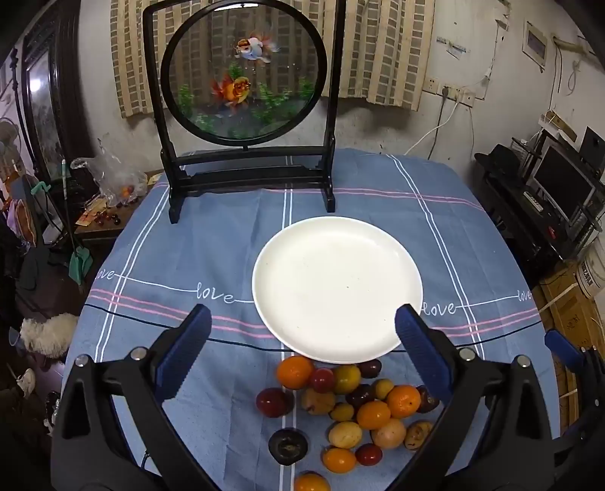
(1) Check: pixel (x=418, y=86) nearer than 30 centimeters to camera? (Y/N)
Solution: N
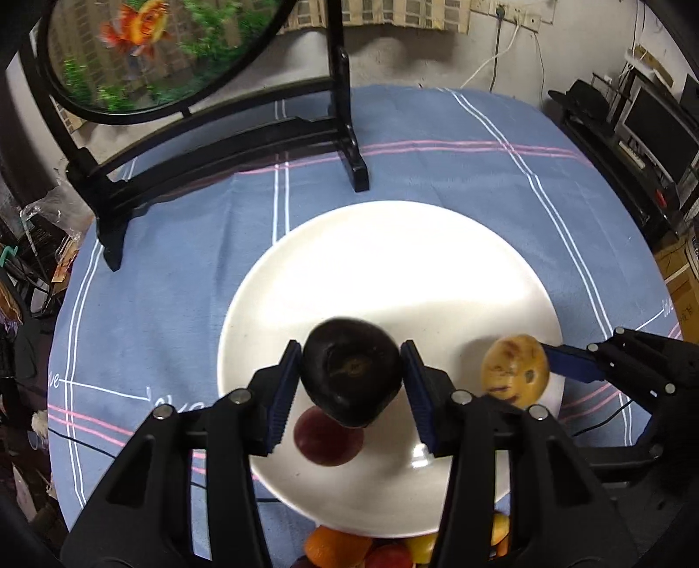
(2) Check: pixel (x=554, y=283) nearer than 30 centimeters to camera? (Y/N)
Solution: Y
